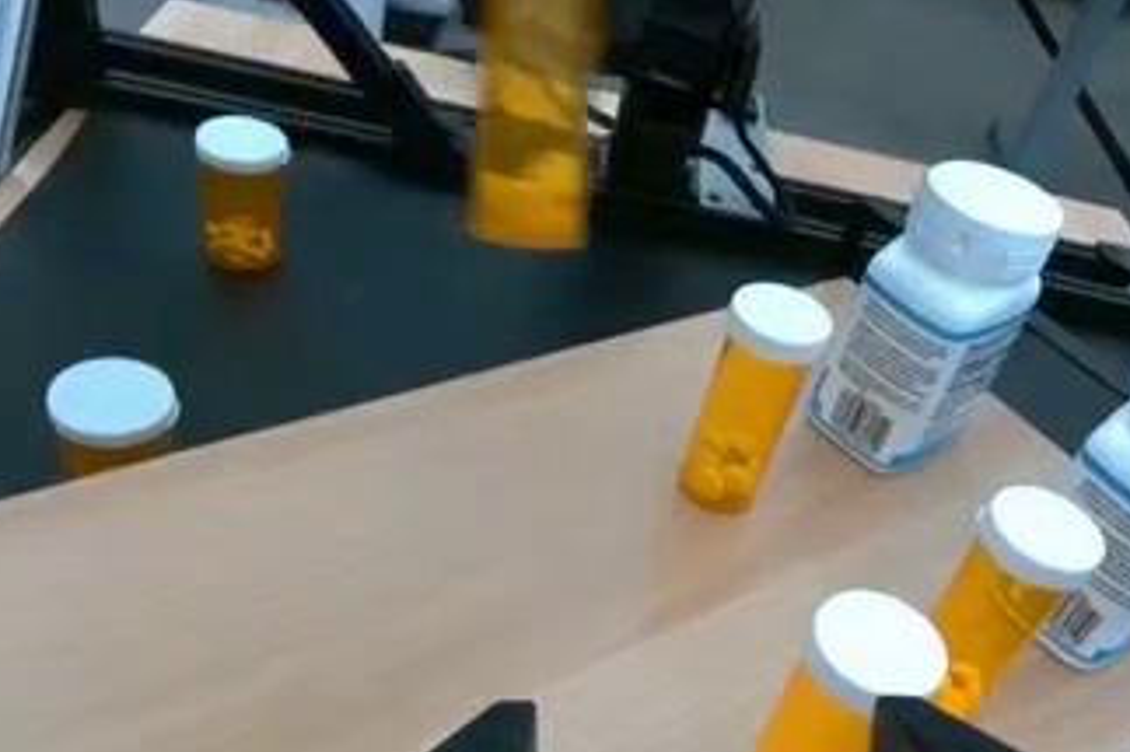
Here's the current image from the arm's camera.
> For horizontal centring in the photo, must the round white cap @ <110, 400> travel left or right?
Right.
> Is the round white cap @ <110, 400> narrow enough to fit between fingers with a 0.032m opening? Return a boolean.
False
